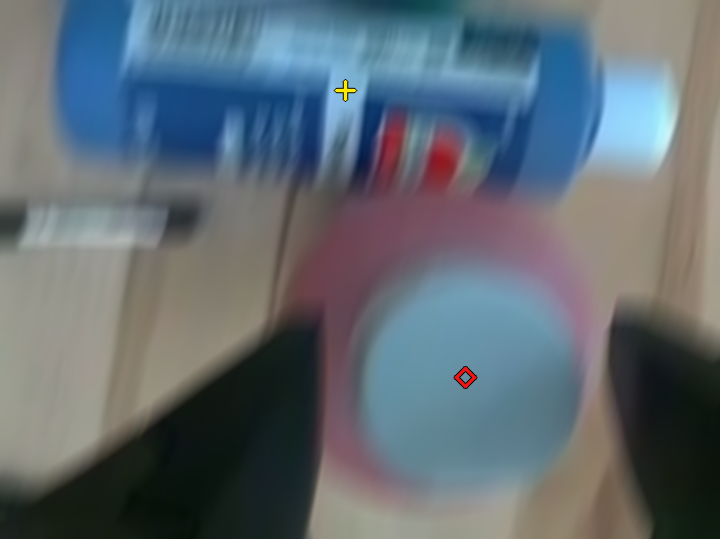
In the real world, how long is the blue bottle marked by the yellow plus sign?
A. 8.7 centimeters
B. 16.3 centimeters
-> B.
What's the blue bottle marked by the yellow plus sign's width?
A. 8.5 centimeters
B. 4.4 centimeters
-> B.
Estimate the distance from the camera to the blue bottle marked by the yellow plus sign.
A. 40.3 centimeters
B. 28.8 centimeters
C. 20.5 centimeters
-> C.
